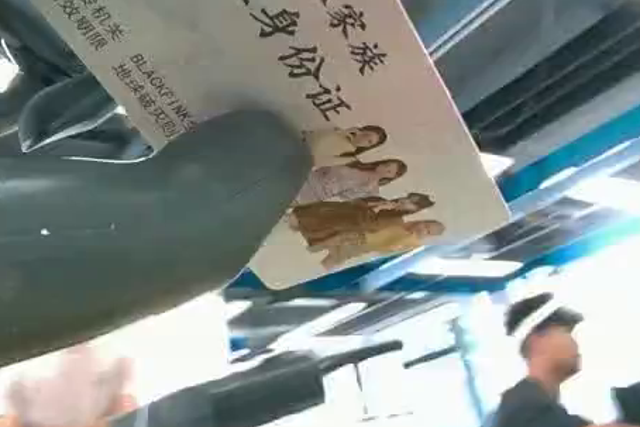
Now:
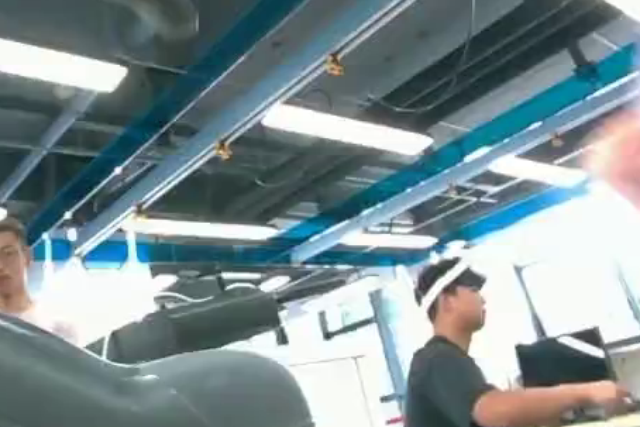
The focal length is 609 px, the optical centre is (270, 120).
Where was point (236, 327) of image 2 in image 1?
[278, 403]
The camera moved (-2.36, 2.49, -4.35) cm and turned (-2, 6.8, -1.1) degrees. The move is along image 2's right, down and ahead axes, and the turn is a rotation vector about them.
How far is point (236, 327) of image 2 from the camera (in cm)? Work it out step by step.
Match in image 1: (278, 403)
Lens distortion: small
Corrected for the turn = (278, 403) rotated by (2, -6.8, 1.1) degrees = (201, 379)
Parallax in y = 379 - 327 = 52 px
Pixels from centre = 379 - 120 = 259 px
Depth = (focal length * move down - pixels from centre * move ahead) / parallax = (609 * 2.49 - 259 * (-4.35)) / 52 = (1516.41 - (-1126.65)) / 52 = 2643.06 / 52 = 50.8 cm
